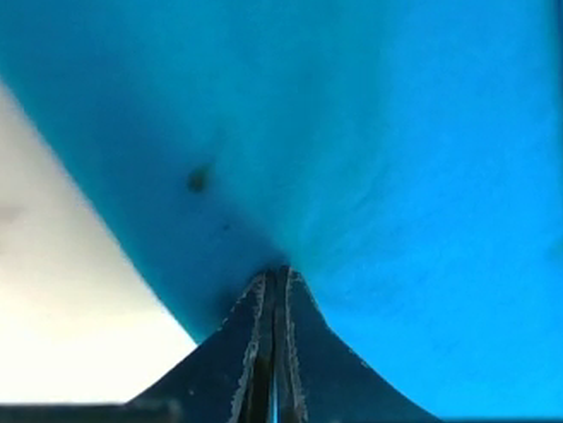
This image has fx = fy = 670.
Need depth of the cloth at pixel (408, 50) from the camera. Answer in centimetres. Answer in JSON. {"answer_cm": 13.0}
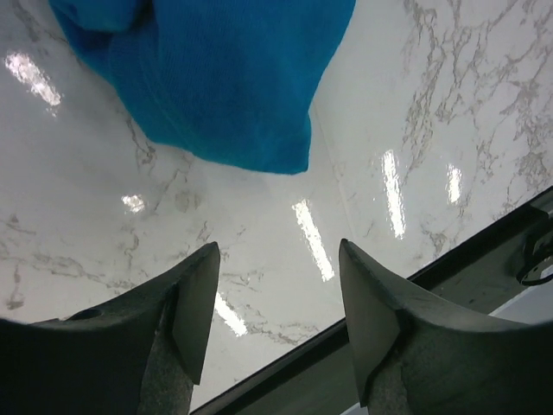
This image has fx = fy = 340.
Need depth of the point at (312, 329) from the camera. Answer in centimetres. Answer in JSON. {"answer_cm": 27.1}
